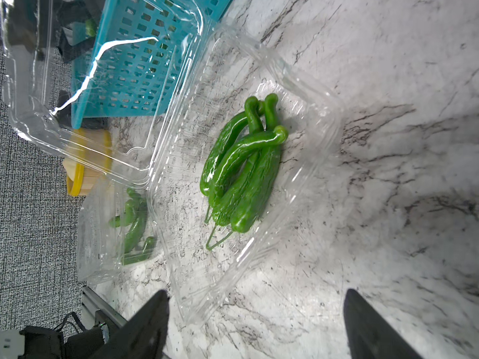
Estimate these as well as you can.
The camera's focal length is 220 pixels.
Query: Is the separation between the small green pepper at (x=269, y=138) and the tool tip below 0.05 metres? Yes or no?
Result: No.
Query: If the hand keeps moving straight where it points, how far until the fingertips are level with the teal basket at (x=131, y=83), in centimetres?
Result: 21.9
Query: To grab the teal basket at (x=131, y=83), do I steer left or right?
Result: left
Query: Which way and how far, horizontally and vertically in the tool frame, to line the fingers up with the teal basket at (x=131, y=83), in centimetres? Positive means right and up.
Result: (-15.0, 6.4)
